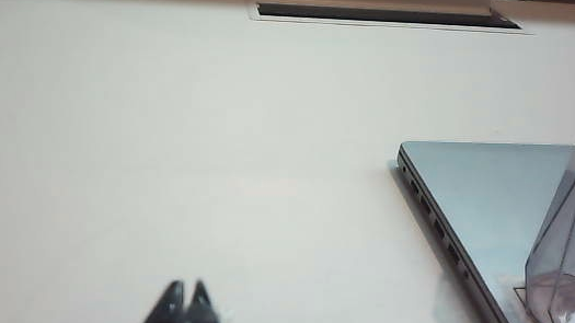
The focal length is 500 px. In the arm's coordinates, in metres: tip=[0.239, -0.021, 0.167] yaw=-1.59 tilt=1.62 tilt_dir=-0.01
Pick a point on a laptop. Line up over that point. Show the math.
Laptop: at (490, 210)
Spot straight below the gripper: below the image
Error right in the image ≈ 0.181 m
Error up in the image ≈ 0.196 m
Image right, in the arm's axes = (cos(yaw), sin(yaw)) = (cos(-1.59), sin(-1.59)) = (-0.019, -1.000)
Image up, in the arm's axes = (-sin(yaw), cos(yaw)) = (1.000, -0.019)
Move = error right × image right + error up × image up = 0.181 × (-0.019, -1.000) + 0.196 × (1.000, -0.019) = (0.193, -0.185) m
New position = tip + move = (0.239, -0.021) + (0.193, -0.185) = (0.432, -0.206) m
Length of the move = √(0.193² + (-0.185)²) = 0.267 m
Lined up to begin with (within 0.02 m)? 0.267 ≥ 0.02, so no
